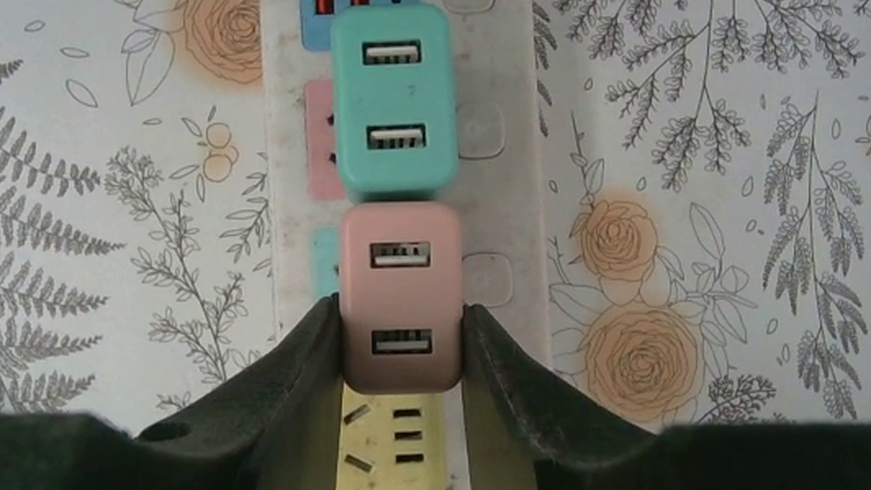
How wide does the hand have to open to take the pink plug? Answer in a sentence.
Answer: The breadth of the pink plug is about 25 mm.
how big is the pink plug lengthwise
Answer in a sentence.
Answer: Taking its longest dimension, the pink plug measures about 39 mm.
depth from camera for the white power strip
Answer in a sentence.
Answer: The distance from the camera to the white power strip is 183 mm.
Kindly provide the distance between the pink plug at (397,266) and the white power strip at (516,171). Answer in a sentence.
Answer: The straight-line distance between the pink plug and the white power strip is 66 mm.
